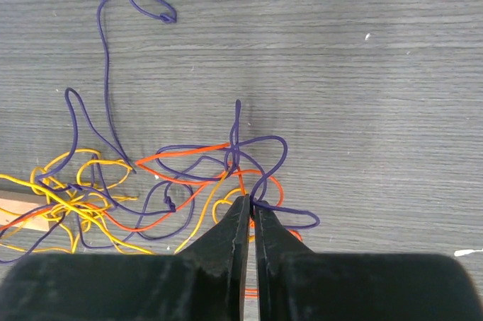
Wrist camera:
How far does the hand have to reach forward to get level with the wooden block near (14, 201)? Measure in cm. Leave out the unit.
5
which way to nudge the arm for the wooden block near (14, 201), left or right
left
